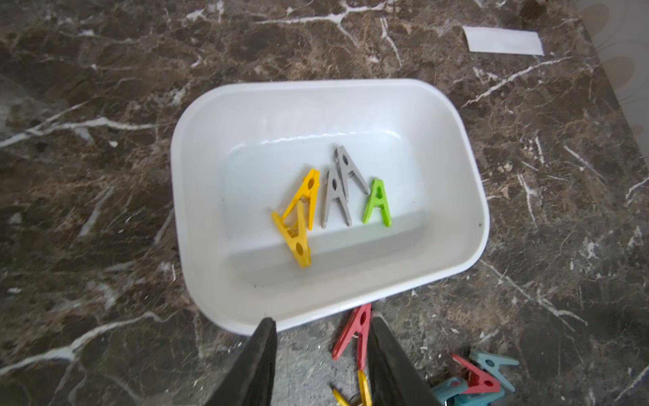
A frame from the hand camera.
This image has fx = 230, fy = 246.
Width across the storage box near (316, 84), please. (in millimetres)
In reality, the storage box near (316, 84) is 163 mm wide.
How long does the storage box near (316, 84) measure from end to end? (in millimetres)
Measured along its longest side, the storage box near (316, 84) is about 245 mm.
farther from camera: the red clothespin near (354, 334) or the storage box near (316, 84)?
Of the red clothespin near (354, 334) and the storage box near (316, 84), the one farther from the camera is the red clothespin.
